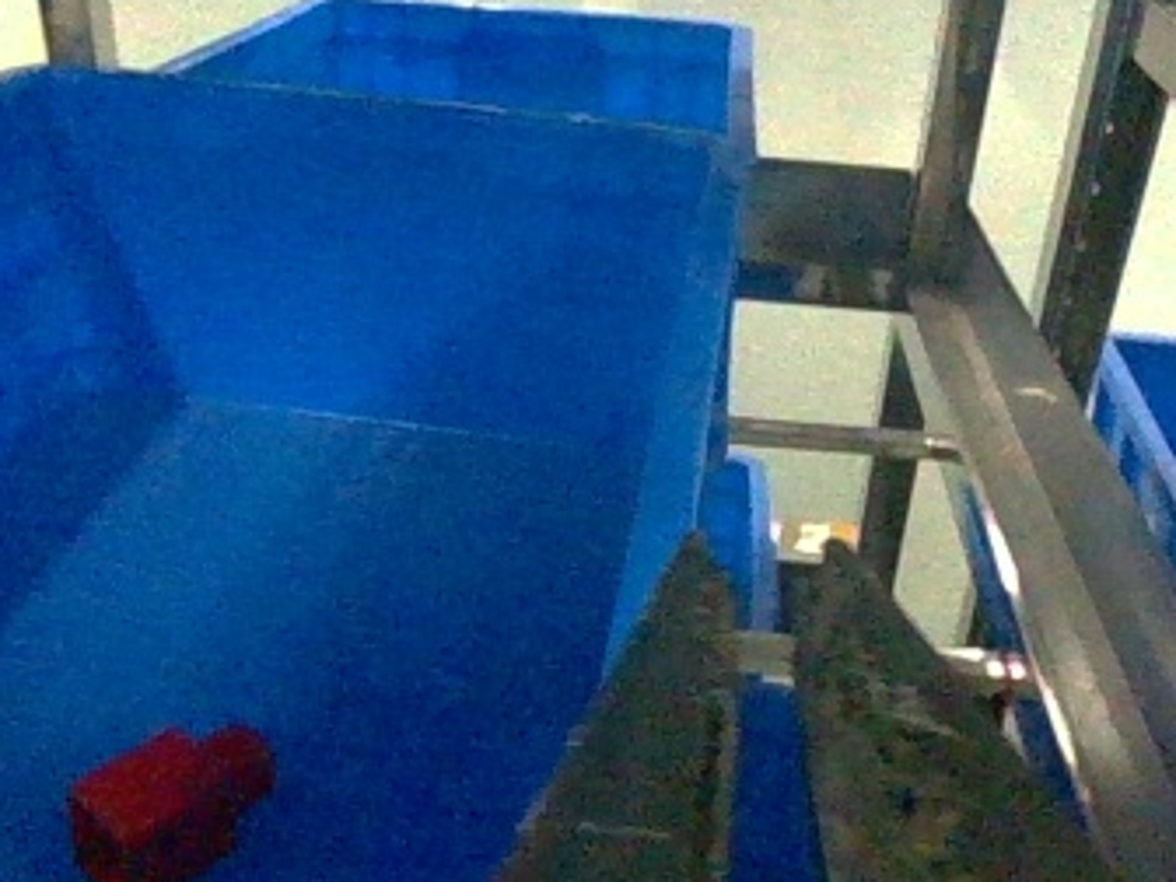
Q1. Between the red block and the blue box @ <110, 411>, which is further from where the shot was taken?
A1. The blue box.

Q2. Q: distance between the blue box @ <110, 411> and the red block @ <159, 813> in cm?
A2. About 29 centimetres.

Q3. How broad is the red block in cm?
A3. About 4 centimetres.

